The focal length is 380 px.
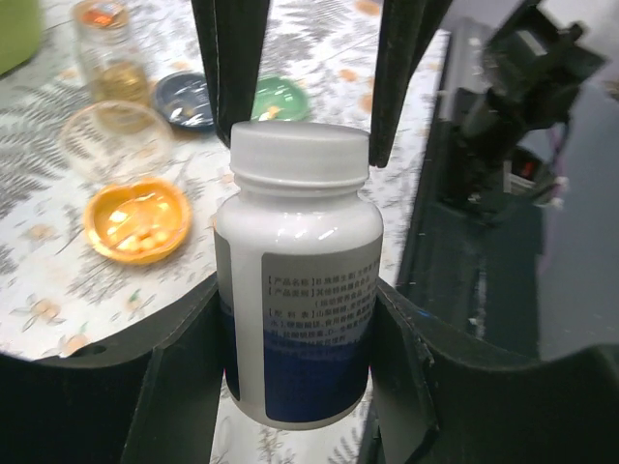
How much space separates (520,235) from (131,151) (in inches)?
14.91

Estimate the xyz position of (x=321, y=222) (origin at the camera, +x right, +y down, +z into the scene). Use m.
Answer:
(0.005, -0.003, 0.094)

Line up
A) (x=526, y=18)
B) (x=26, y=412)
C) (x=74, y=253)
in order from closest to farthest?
(x=26, y=412), (x=74, y=253), (x=526, y=18)

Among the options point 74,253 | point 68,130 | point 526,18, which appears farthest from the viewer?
point 68,130

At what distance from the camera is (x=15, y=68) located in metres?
0.352

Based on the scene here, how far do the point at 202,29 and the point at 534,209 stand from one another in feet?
1.351

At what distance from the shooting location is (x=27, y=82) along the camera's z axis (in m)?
0.347

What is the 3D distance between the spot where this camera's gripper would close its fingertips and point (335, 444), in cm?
15.3

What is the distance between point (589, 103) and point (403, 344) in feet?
2.104

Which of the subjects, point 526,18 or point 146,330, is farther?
point 526,18

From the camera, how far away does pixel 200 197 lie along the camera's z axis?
1.053 feet

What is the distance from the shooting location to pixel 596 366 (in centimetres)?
3.4

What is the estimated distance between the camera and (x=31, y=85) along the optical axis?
13.60 inches

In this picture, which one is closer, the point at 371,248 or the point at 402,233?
the point at 371,248

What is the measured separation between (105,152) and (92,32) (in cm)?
9.5

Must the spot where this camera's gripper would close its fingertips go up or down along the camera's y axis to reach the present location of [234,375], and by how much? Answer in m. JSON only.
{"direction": "down", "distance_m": 0.025}

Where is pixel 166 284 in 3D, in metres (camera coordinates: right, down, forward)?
(-0.098, 0.036, 0.276)

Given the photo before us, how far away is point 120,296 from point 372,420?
0.195 meters

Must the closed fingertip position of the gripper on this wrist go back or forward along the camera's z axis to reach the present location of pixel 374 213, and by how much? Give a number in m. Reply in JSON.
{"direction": "back", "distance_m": 0.043}

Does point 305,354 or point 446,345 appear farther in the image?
point 305,354

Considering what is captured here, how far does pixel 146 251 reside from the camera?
0.270 meters

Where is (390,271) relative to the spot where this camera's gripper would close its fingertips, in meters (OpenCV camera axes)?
(0.076, 0.012, 0.172)

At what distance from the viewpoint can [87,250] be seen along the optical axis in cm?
27.7

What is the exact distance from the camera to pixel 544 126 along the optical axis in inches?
13.40

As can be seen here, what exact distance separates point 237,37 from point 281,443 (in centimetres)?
23.1

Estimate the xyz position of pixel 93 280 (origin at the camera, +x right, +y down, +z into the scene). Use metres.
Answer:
(-0.148, 0.032, 0.266)

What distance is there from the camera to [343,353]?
0.348 feet
